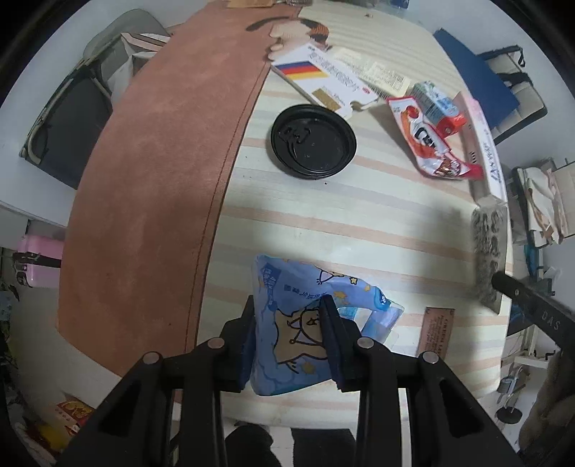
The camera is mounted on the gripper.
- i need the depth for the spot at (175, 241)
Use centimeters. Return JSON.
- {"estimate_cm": 19.9}
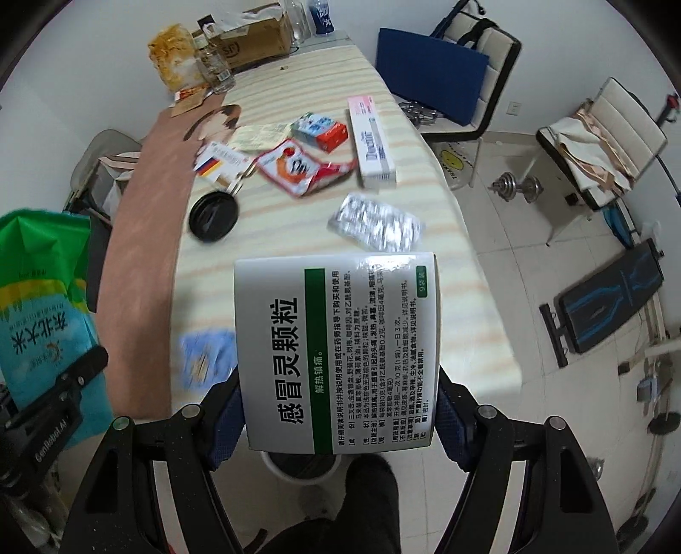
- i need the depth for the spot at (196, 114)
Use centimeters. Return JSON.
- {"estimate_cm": 52.4}
